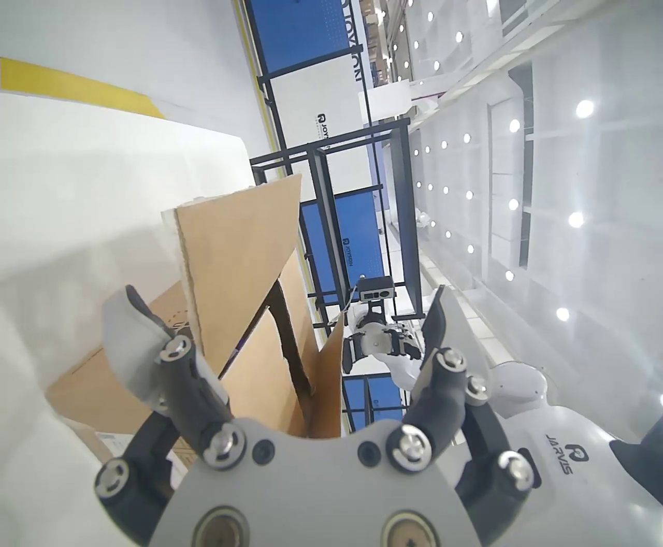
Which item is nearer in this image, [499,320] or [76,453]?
[76,453]

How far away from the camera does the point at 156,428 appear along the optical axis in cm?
7.9

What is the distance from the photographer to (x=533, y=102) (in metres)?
3.966

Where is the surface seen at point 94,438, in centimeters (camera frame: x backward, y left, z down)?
(-19.2, 18.6, 13.5)

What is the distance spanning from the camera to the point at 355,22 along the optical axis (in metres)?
2.270

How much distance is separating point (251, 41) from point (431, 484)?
3.493m

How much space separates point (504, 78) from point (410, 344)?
245.00 inches

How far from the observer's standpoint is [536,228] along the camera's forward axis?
4462 mm

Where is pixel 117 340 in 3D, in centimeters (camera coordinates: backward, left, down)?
(-7.5, 6.2, 2.0)

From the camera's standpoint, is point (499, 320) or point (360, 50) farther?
point (499, 320)

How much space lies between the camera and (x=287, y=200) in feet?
0.957

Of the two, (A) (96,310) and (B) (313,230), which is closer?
(A) (96,310)

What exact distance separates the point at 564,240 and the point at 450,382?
5.773m

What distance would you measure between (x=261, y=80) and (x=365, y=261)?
7.595 ft

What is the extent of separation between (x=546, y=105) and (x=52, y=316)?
6086mm

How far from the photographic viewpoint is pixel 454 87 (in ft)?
14.965

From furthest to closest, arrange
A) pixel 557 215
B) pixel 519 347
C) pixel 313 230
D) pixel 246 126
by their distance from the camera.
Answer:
1. pixel 519 347
2. pixel 557 215
3. pixel 313 230
4. pixel 246 126

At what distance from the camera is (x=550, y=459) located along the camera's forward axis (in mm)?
367

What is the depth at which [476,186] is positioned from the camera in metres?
5.477

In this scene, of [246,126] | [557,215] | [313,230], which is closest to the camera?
[246,126]

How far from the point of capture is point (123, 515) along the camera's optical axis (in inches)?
2.17

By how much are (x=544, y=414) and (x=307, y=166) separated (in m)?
2.881

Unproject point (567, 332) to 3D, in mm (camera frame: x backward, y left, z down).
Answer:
(-4060, -4389, 958)
